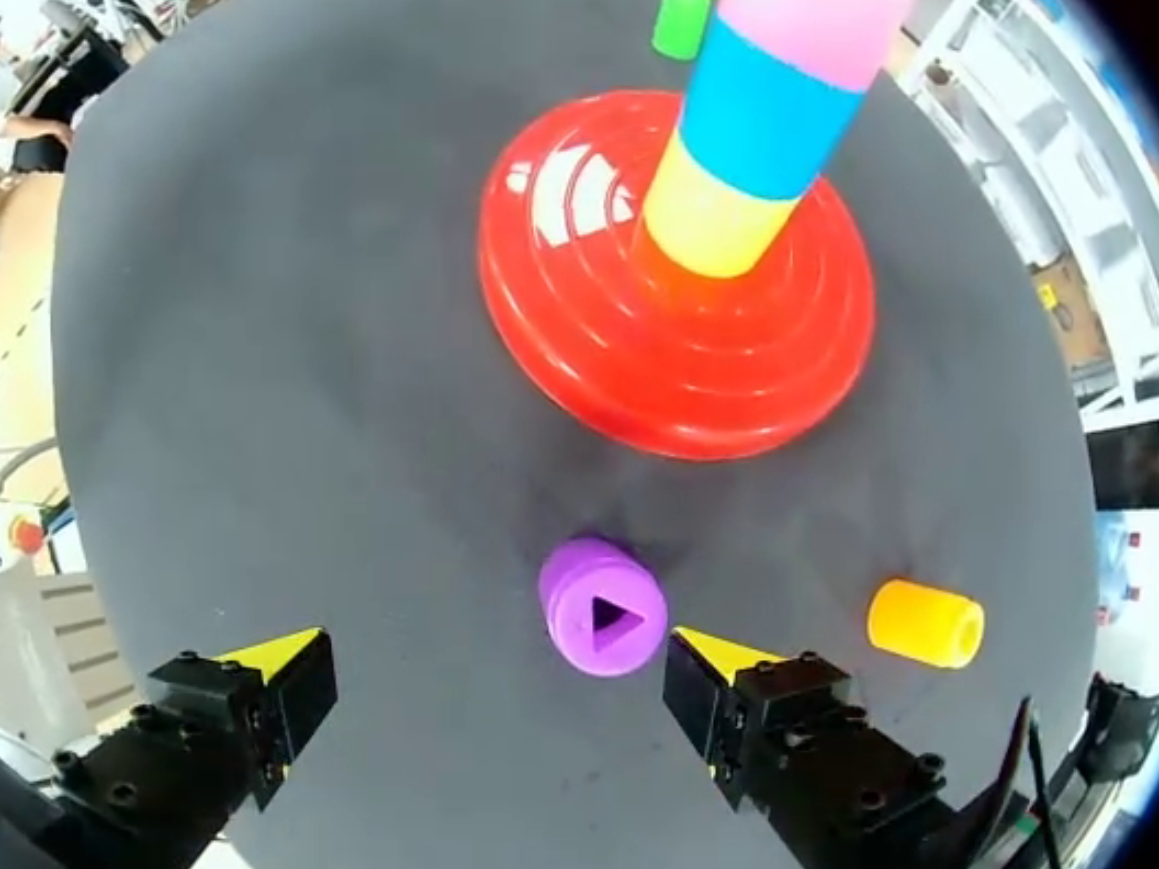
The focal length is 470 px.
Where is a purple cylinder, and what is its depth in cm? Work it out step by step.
Position in the image: (602, 604)
Edges: (557, 649), (639, 567)
Apparent size = √((639 − 557)² + (649 − 567)²) = 116 px
Actual size ≈ 2.9 cm
Depth = focal length × actual size ÷ apparent size = 470 × 2.9 ÷ 116 = 11.8 cm
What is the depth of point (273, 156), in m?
0.185
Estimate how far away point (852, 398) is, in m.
0.159
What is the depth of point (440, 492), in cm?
16.8
